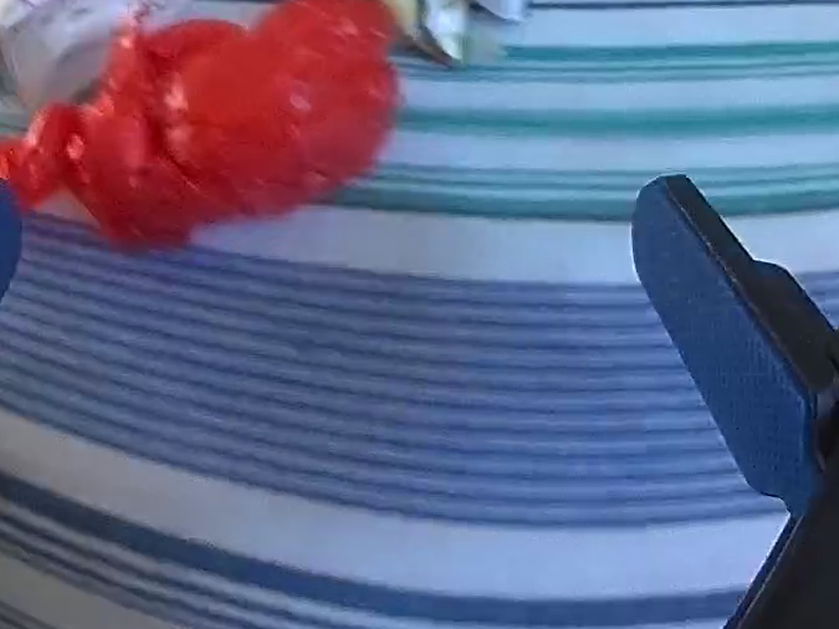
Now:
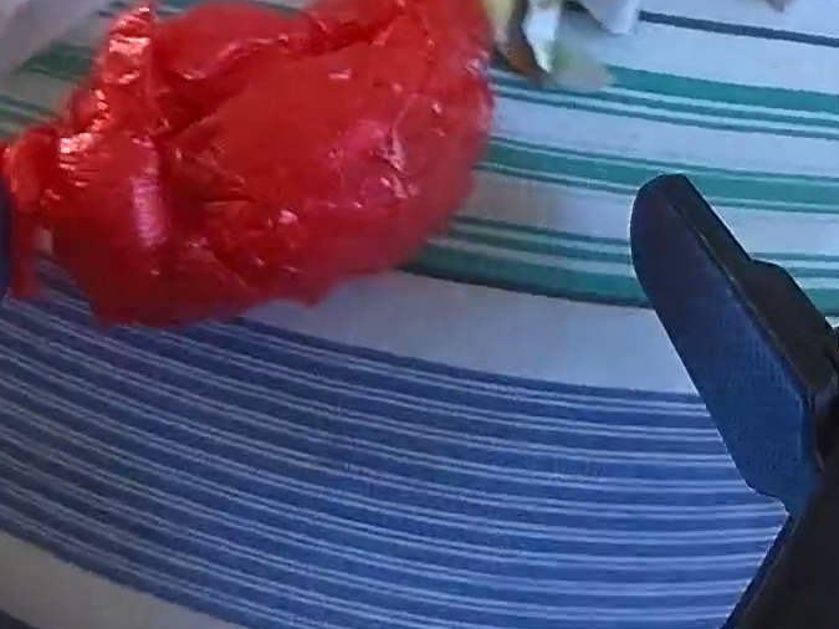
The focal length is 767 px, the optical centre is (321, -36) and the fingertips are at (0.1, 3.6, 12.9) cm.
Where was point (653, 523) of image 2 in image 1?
[562, 389]
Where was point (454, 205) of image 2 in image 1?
[374, 156]
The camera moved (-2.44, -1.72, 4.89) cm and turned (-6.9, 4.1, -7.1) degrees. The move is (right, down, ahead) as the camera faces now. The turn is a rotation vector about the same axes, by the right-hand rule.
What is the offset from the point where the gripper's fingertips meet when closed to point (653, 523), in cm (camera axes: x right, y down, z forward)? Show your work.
In image 1: (562, 389)
Lens distortion: too large to triangulate
Depth by eye ≈ 8.6 cm
Right of the camera ≈ 5.1 cm
Down from the camera ≈ 8.6 cm
Offset = (right, down, depth) − fingertips = (5.1, 8.6, 8.6) − (0.1, 3.6, 12.9) = (5.0, 5.0, -4.3) cm
Between the fingers? no
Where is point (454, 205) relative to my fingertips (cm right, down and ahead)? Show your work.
In image 1: (374, 156)
Lens distortion: small
With the camera's turn undone = (374, 156) rotated by (6.9, -4.1, 7.1) degrees = (301, 62)
Shift in x = 301 − 454 = -153 px
Pixels from centre = 301 − 321 = -20 px
Depth = (focal length × move right − pixels from centre × move ahead) / shift = (767 × (-2.44) − (-20) × 4.89) / (-153) = (-1871.48 − (-97.8)) / (-153) = -1773.68 / (-153) = 11.6 cm
Right of the camera ≈ 2.1 cm
Down from the camera ≈ 3.8 cm
Offset = (right, down, depth) − fingertips = (2.1, 3.8, 11.6) − (0.1, 3.6, 12.9) = (2.0, 0.2, -1.3) cm
Between the fingers? yes
